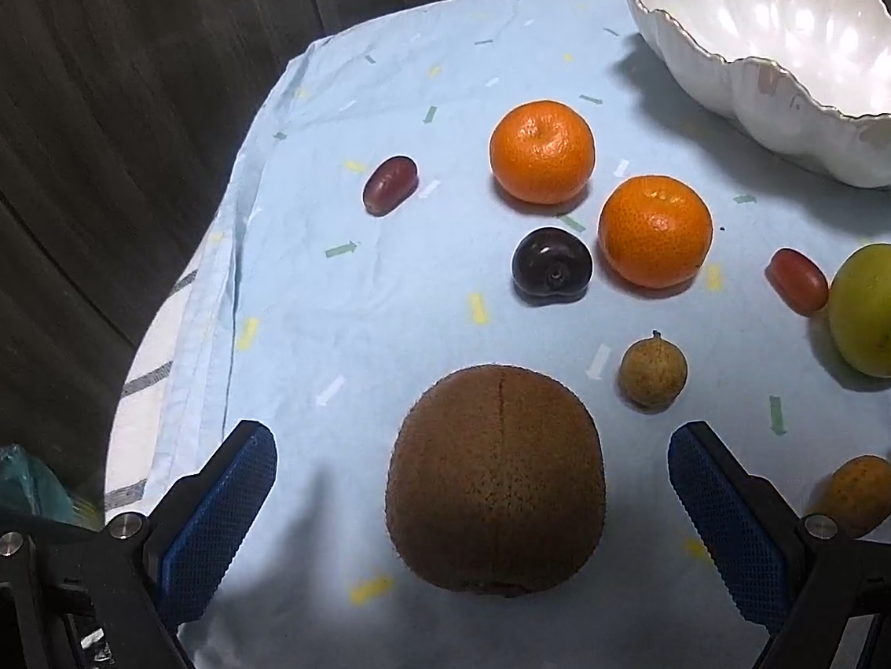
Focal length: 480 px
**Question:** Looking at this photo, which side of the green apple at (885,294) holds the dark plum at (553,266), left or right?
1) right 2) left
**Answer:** 2) left

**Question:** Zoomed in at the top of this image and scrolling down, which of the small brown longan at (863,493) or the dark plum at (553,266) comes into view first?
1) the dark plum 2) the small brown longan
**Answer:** 1) the dark plum

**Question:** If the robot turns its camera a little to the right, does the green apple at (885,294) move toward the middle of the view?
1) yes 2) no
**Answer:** 1) yes

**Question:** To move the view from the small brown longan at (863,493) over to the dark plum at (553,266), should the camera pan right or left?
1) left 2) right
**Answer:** 1) left

